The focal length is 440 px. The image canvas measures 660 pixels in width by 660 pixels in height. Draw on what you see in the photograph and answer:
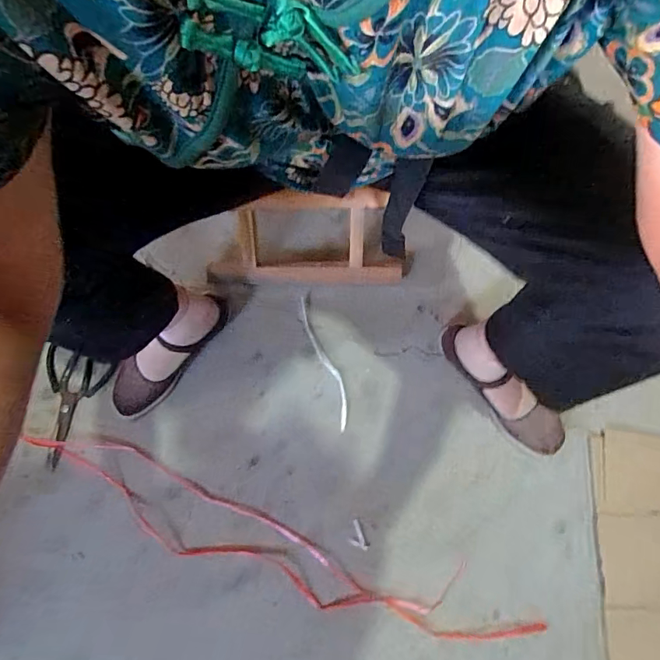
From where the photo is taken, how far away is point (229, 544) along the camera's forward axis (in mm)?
608

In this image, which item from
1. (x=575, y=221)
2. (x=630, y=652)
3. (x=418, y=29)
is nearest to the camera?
(x=418, y=29)

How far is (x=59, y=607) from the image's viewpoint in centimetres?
57.8

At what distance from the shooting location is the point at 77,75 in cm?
19.4

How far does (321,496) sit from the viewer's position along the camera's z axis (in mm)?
627

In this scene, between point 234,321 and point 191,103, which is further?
point 234,321

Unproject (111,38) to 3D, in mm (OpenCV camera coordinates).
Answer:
(-94, -126, 191)

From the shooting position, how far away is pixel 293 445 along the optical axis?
0.650 metres

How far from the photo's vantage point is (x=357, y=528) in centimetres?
61.6

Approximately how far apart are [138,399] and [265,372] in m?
0.188

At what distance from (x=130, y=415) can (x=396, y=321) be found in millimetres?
421

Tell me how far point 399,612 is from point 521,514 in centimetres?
21.2

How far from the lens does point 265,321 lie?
69.5cm

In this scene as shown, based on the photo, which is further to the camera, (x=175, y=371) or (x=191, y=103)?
(x=175, y=371)

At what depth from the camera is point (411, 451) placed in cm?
64.7

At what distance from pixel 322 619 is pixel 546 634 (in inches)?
11.34

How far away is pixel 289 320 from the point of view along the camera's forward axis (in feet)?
2.286

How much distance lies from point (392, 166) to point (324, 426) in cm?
39.3

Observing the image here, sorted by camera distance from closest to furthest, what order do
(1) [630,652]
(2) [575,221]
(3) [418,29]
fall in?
(3) [418,29] → (2) [575,221] → (1) [630,652]

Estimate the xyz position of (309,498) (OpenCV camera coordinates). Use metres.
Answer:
(-0.029, 0.239, 0.626)

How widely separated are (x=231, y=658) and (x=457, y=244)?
0.656m

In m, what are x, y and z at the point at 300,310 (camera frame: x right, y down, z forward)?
(-0.047, -0.031, 0.698)
